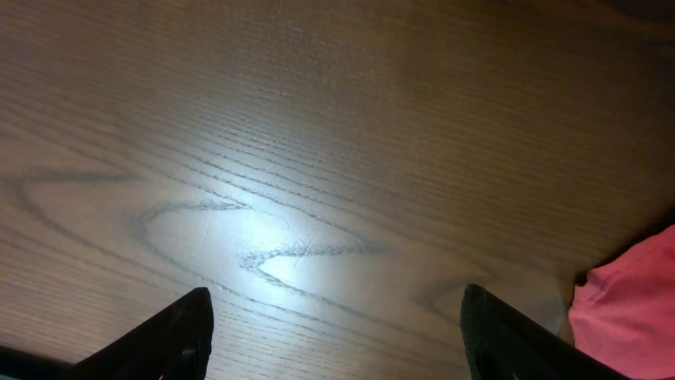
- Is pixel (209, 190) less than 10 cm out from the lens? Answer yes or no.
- No
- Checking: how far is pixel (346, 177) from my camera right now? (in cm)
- Depth: 24.6 cm.
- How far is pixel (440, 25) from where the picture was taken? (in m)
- Maybe 0.214 m.
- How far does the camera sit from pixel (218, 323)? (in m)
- Roughly 0.290 m from the viewpoint.
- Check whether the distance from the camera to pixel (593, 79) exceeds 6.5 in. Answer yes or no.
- Yes
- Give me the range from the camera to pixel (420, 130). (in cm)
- Estimated at 23.4 cm.
